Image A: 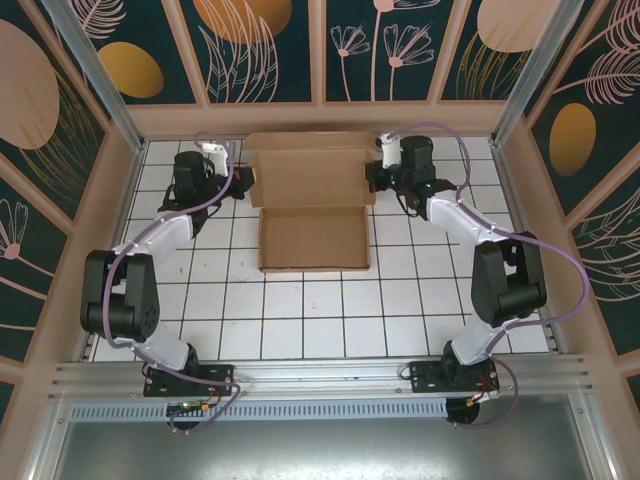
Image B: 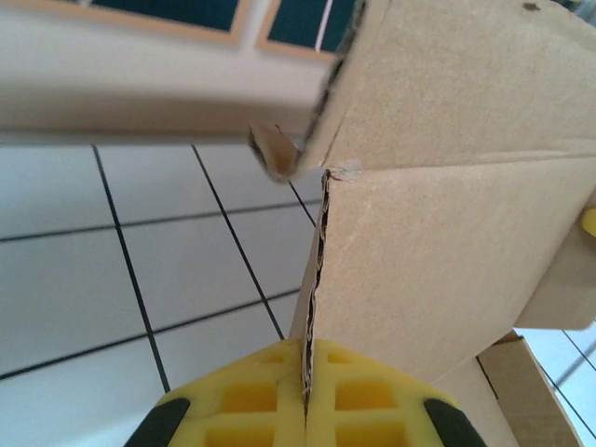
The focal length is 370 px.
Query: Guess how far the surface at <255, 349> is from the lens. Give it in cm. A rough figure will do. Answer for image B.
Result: Approximately 30 cm.
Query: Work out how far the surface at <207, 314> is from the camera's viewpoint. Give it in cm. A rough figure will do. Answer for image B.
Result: The camera is 30 cm from the surface at <207, 314>.
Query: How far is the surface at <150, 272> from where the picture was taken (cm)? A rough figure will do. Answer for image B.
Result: Looks like 30 cm.
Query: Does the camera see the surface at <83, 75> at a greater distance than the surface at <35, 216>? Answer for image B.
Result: Yes
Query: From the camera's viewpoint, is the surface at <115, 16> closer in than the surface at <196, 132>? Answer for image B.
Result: Yes
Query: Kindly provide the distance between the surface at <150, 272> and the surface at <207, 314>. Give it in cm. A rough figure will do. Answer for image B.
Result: It comes to 6 cm.
